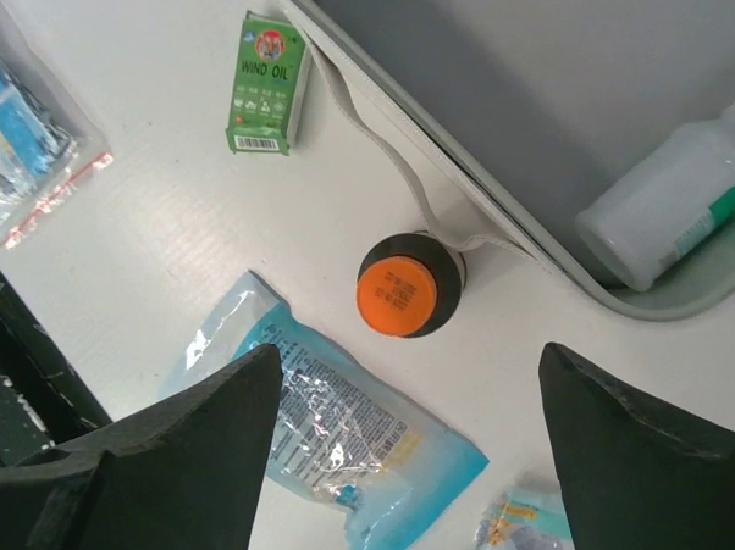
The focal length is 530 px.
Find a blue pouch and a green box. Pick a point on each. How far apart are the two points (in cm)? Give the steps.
Blue pouch: at (366, 456), depth ≈ 28.6 cm
Green box: at (272, 64), depth ≈ 26.2 cm
Difference across the image ≈ 20.9 cm
Depth difference = 28.6 - 26.2 = 2.4 cm
Straight-line distance = √(difference across the image² + depth difference²) = √(20.9² + 2.4²) = 21.0 cm
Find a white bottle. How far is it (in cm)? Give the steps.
Pixel: (694, 183)
Edges: (667, 139), (732, 213)
Size in pixels = √((732 - 667)² + (213 - 139)²) = 98 px
True size ≈ 4.2 cm
Depth = focal length × true size / size in pixels = 530 × 4.2 / 98 = 22.7 cm
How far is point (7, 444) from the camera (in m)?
0.33
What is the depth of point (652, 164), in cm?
22.6
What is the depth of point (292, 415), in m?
0.29
